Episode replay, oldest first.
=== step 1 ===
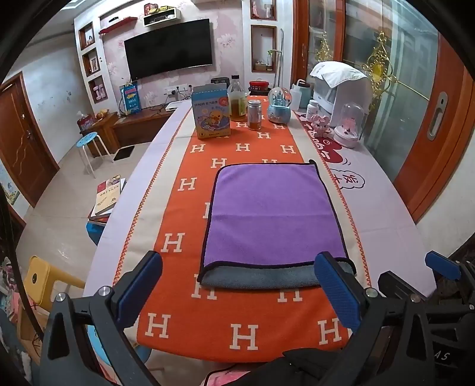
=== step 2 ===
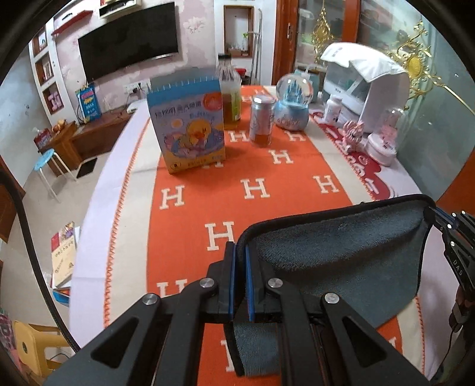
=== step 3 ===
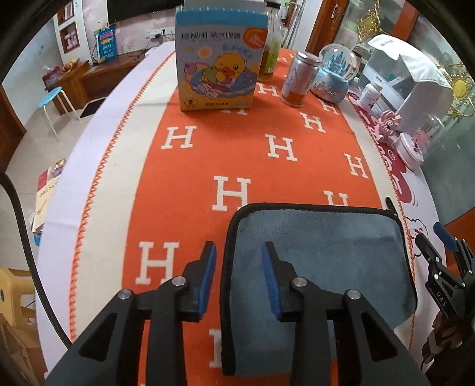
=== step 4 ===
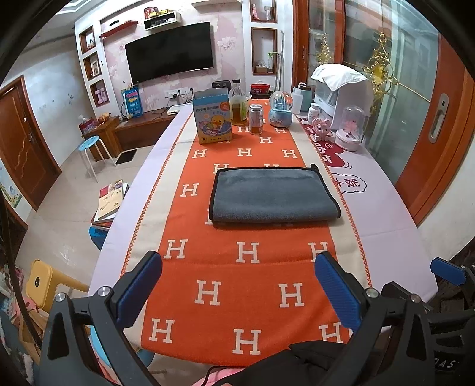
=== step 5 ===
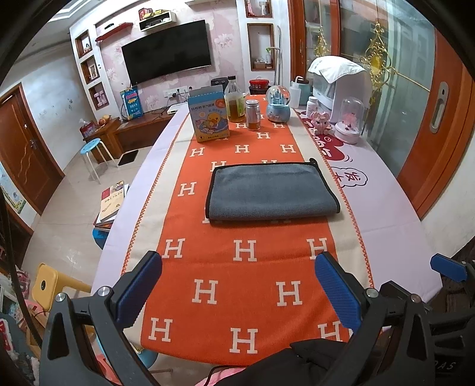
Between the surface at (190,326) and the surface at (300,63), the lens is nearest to the surface at (190,326).
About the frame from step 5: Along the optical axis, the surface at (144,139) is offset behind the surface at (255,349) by 1868 mm.
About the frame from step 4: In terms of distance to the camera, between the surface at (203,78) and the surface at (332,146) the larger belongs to the surface at (203,78).
